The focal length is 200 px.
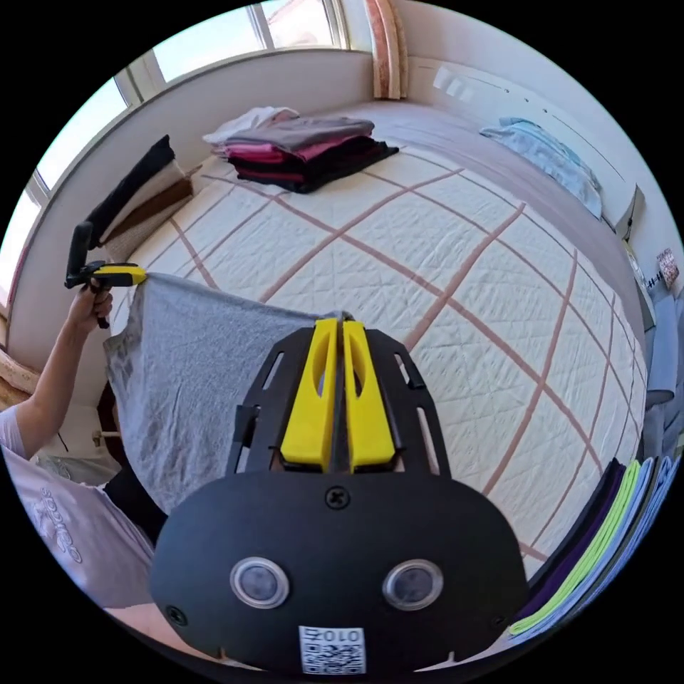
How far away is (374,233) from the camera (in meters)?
0.27

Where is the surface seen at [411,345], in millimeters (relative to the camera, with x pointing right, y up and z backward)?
(76, 6, -212)

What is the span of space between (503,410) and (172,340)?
0.45 meters

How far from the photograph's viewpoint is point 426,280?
23.6cm

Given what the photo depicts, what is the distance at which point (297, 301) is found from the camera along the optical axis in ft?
0.79

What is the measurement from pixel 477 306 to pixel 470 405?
0.13 m

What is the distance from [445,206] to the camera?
28.1cm

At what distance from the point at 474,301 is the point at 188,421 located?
0.40 metres

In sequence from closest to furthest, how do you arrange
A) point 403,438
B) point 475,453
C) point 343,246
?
point 403,438 → point 475,453 → point 343,246

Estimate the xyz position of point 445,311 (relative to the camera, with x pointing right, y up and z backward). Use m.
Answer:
(0.125, 0.048, -0.221)

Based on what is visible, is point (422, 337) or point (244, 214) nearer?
point (422, 337)

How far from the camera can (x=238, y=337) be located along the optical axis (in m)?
0.23

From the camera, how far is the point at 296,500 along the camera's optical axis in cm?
4.4

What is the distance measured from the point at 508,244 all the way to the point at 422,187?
7.92 inches

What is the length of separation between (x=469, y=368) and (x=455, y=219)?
263 millimetres

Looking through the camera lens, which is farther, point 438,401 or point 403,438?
point 438,401

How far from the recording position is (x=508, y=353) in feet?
0.65

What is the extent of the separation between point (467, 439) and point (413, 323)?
0.14 meters

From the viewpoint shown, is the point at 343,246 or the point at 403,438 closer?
the point at 403,438

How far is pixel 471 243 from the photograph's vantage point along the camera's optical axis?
251 mm

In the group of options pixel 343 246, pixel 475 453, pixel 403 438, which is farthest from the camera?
pixel 343 246

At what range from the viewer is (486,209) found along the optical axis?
0.914 ft

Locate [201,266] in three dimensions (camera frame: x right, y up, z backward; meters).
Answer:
(-0.250, 0.149, -0.282)
